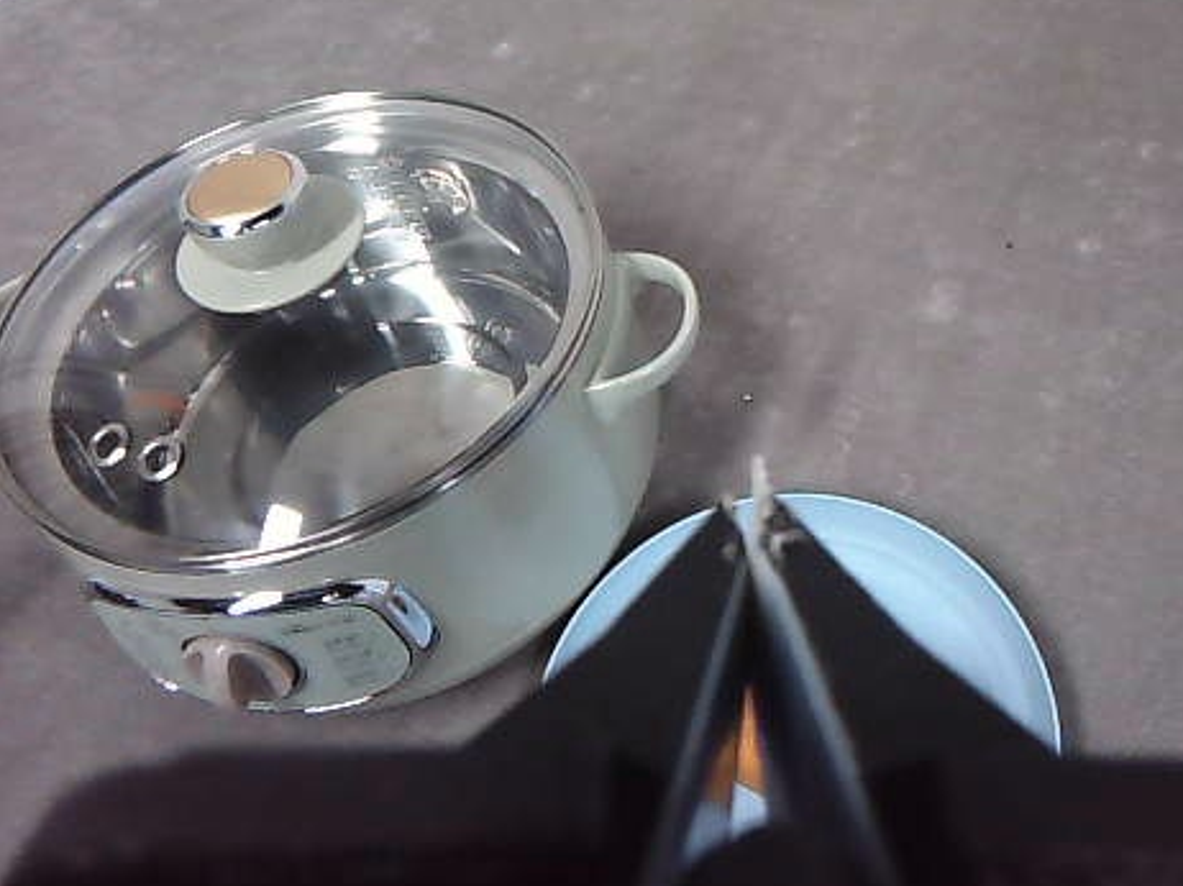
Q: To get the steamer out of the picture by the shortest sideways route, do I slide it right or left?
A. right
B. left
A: B
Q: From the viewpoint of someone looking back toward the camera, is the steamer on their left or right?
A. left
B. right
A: B
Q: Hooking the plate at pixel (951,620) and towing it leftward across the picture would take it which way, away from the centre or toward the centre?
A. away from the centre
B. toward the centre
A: B
